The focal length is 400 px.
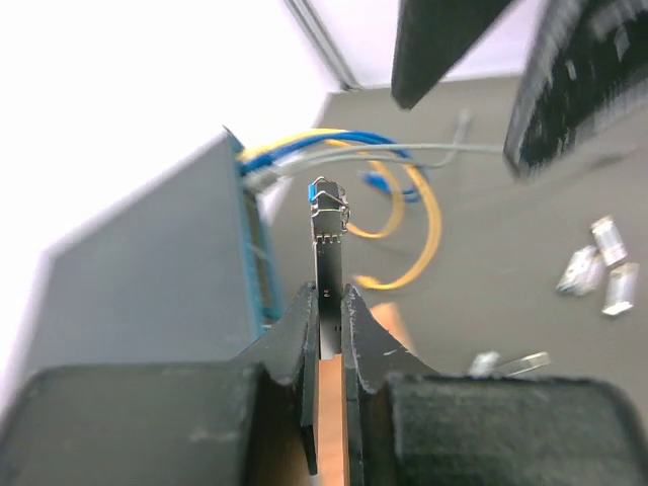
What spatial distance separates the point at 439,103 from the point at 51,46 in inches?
22.93

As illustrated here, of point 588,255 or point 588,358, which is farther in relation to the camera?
point 588,255

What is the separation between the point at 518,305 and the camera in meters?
0.48

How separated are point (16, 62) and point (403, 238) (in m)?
0.54

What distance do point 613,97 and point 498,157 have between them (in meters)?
0.53

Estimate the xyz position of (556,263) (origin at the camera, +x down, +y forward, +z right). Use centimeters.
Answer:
(2.5, 48.0, 27.8)

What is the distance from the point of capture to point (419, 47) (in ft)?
0.59

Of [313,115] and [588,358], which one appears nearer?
[588,358]

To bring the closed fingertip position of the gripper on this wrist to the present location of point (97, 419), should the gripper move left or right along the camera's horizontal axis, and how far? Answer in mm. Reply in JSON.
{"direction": "left", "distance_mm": 20}

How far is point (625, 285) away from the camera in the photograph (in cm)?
42.9

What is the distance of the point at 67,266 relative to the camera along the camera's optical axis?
45.5cm

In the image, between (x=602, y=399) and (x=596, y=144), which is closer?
(x=602, y=399)

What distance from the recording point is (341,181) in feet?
2.40

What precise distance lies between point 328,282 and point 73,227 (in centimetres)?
53.4

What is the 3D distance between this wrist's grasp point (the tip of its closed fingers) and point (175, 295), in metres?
0.23

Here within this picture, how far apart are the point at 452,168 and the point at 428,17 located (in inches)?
18.59

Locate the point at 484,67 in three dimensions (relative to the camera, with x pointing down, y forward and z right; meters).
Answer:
(-0.321, 0.714, 0.283)

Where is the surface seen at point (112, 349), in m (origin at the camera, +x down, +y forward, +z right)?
(0.091, 0.335, -0.185)

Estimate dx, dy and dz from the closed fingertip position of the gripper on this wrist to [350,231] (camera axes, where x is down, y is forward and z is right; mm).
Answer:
(-40, 515, 35)

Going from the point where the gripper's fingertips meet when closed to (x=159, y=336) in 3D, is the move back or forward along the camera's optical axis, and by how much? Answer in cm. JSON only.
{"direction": "forward", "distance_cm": 16.6}

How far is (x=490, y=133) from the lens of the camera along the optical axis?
2.019 ft

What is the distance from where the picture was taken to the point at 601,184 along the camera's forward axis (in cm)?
49.5

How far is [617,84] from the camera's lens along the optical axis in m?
0.10

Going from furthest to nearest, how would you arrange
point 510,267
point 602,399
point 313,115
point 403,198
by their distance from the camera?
point 313,115 → point 403,198 → point 510,267 → point 602,399

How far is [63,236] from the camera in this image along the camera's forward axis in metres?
0.52

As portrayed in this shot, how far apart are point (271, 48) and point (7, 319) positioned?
60.7cm

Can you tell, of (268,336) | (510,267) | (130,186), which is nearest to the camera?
(268,336)
